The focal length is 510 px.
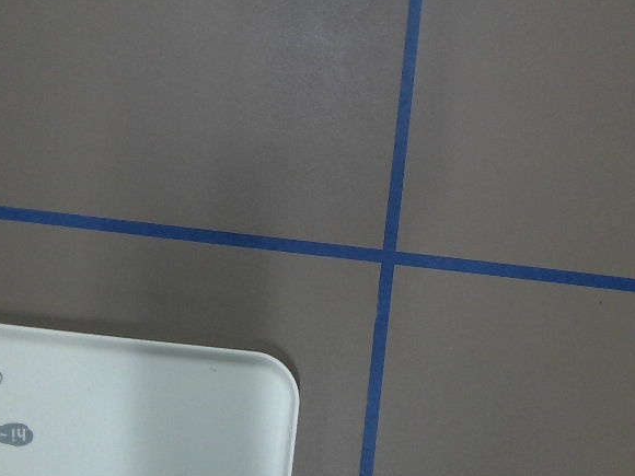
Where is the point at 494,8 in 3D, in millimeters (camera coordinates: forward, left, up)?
(403, -140, 182)

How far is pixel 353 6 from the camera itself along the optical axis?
0.399 m

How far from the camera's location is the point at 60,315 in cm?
37.2

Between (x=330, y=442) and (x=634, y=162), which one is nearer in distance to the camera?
(x=330, y=442)

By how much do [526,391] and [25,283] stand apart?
1.260 ft

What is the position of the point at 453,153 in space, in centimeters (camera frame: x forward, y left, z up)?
(39.3, -10.5, 6.5)

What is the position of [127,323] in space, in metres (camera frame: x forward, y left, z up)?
(0.374, 0.142, -0.064)

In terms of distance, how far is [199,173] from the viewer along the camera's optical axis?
0.384 metres

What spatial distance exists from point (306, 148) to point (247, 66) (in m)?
0.079

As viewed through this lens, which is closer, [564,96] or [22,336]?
[22,336]

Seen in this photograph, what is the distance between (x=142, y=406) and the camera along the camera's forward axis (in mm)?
367

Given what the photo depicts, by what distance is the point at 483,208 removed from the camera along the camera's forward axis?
39.1 cm

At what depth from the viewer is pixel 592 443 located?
382 mm

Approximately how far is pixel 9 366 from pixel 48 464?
0.078 metres

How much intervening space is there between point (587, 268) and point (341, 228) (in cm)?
19.1

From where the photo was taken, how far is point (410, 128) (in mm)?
393

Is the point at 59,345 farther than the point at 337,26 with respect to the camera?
No

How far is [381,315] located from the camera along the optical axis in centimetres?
38.2

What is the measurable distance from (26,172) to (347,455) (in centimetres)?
32.2

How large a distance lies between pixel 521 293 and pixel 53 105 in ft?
1.268

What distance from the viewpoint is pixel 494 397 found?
0.381 meters
